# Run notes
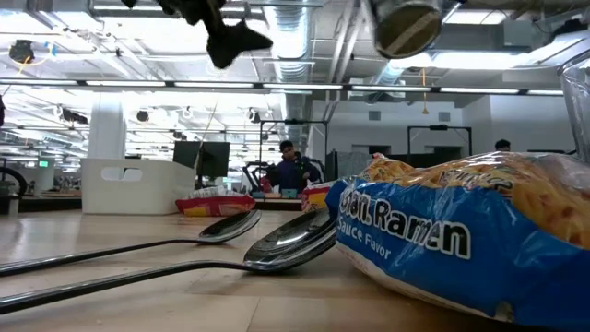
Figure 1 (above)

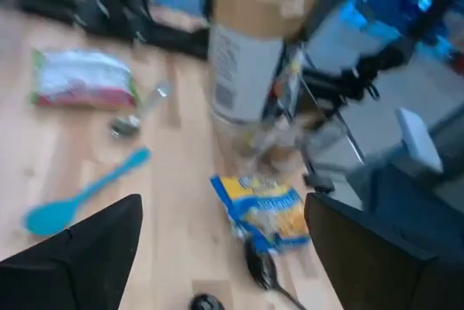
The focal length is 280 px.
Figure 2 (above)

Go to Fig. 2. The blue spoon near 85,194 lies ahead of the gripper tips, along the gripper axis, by 7.5 inches.
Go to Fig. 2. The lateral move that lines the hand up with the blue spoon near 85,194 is 5.8 inches to the left.
